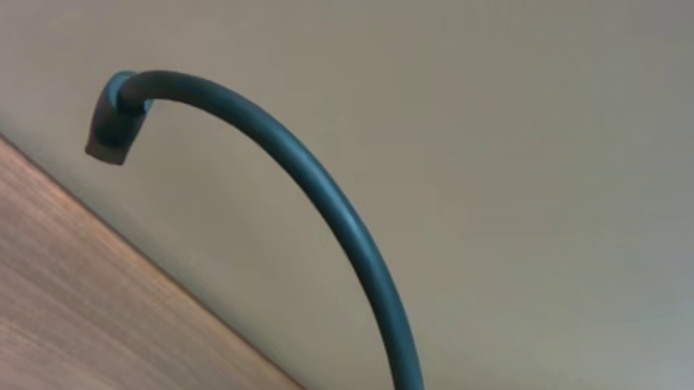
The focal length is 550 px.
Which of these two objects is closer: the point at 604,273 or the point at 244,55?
the point at 244,55

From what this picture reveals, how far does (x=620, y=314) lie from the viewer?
59.0cm

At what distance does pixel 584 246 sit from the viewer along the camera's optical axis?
1.727ft

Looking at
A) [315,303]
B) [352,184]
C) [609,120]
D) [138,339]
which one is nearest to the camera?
[609,120]

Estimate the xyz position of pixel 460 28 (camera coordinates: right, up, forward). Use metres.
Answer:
(0.083, 0.121, 0.402)

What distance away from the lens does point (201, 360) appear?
0.681 meters

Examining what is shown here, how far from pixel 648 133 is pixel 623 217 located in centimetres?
9.8

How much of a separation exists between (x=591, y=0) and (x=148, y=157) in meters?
0.411

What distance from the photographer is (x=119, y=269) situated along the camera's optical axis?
625 millimetres

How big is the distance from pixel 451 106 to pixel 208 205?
0.910ft

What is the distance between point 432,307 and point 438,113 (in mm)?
272

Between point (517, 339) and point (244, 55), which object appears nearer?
point (244, 55)

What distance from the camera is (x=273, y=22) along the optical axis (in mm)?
431

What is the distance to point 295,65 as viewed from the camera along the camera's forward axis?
0.453 m

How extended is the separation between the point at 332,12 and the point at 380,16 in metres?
0.035

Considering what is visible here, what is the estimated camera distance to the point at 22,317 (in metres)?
0.528

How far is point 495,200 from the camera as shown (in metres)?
0.507

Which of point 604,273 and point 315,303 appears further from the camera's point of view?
point 315,303

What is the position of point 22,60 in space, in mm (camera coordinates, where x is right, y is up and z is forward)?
(-265, 110, 502)

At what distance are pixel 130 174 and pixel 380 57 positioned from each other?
0.291 metres

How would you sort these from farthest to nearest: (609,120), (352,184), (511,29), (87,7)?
(352,184), (87,7), (609,120), (511,29)

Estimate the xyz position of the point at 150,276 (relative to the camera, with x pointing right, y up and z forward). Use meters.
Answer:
(-0.220, -0.094, 0.655)

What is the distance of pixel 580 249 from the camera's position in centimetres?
53.1
